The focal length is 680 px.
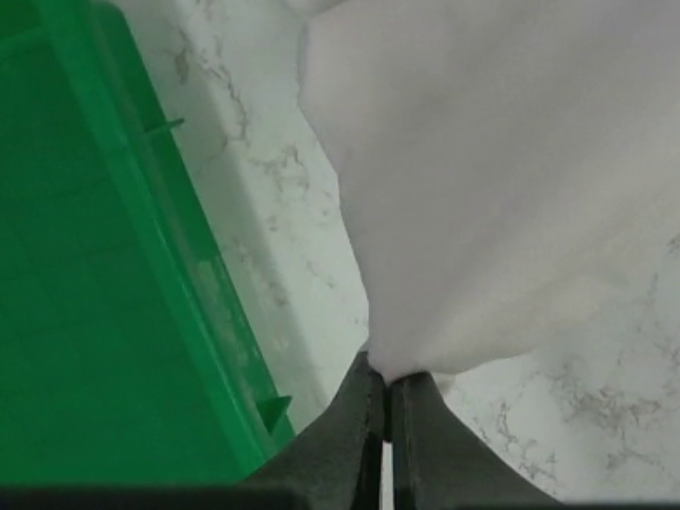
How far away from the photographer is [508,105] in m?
0.177

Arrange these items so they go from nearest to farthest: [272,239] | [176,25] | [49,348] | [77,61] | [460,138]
[460,138] < [77,61] < [176,25] < [272,239] < [49,348]

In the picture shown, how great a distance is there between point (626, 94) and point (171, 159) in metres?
0.169

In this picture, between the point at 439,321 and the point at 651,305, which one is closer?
the point at 439,321

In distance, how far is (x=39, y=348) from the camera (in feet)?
1.057

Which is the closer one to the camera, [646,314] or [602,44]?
[602,44]

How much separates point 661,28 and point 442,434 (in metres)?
0.149

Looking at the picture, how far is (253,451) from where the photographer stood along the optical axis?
0.250 meters

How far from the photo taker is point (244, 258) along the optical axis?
0.291m

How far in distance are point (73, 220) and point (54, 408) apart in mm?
97

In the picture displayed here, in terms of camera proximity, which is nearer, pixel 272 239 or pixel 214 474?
pixel 272 239

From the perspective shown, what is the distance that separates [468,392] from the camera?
0.296m

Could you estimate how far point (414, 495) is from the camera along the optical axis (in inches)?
2.76

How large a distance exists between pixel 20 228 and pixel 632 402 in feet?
0.899

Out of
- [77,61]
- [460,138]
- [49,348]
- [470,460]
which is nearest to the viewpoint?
[470,460]

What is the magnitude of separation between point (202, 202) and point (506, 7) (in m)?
0.149

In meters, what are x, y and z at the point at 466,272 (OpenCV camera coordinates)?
(0.029, 0.004, 0.156)

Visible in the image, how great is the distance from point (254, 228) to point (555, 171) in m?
0.146

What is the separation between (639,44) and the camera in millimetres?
183

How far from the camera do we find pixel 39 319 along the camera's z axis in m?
0.317

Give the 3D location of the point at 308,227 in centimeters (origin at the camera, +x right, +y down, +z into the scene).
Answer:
(-1.2, -1.1, 28.1)

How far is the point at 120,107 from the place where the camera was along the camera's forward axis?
0.699 ft

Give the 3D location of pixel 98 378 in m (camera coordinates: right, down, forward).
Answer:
(-0.111, 0.057, 0.323)
